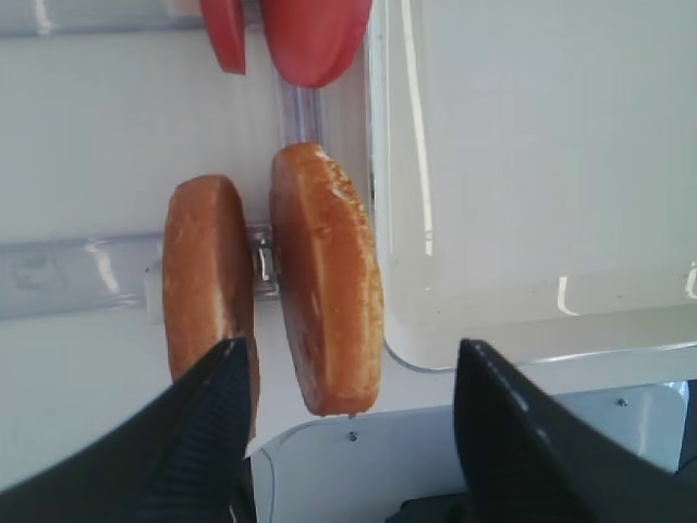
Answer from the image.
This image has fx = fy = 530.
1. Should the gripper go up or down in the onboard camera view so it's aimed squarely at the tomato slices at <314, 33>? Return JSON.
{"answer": "up"}
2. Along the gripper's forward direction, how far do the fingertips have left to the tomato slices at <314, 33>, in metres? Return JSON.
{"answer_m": 0.073}
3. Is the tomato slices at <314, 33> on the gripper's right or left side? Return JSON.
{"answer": "left"}
